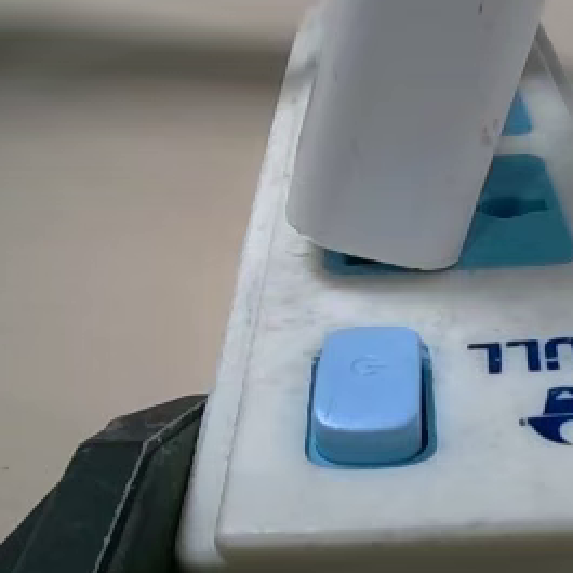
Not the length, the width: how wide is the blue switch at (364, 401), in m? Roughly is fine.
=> My estimate is 0.01 m.
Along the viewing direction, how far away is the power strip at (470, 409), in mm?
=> That's 85 mm.
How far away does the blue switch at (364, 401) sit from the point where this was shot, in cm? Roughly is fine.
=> Roughly 8 cm.
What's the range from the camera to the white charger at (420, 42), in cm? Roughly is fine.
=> Its depth is about 9 cm.
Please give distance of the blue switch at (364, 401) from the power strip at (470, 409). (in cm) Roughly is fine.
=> 1 cm or so.
